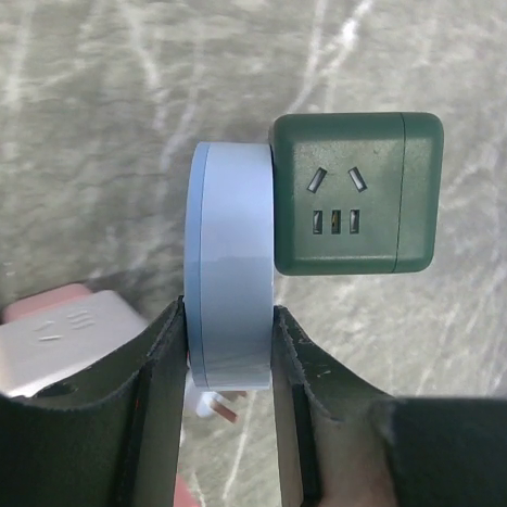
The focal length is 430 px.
Depth to the plug at [356, 176], please. Report lengths in m. Just the number. -> 0.135
Do you know how wide the plug at [356, 176] is in m? Just the number. -> 0.054
